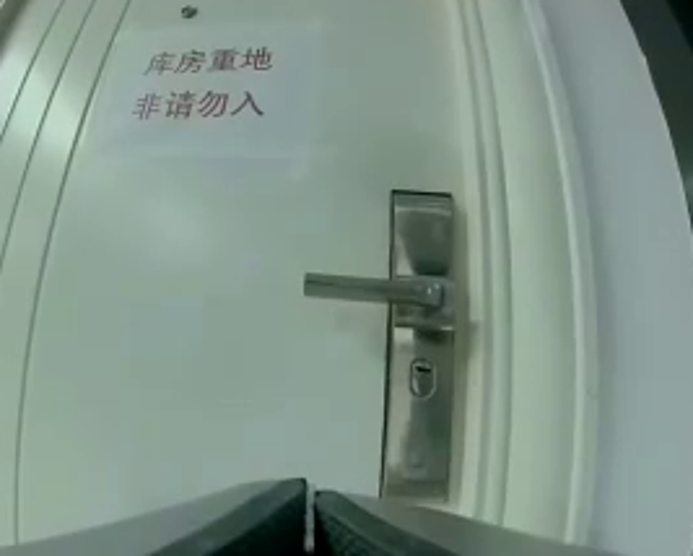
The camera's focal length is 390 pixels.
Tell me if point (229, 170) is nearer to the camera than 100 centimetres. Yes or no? yes
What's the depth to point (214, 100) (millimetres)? 483 millimetres
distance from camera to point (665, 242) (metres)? 0.413 metres
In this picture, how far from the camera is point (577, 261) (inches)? 14.8 inches
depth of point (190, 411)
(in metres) 0.385 metres
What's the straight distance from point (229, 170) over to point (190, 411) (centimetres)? 28.5 centimetres
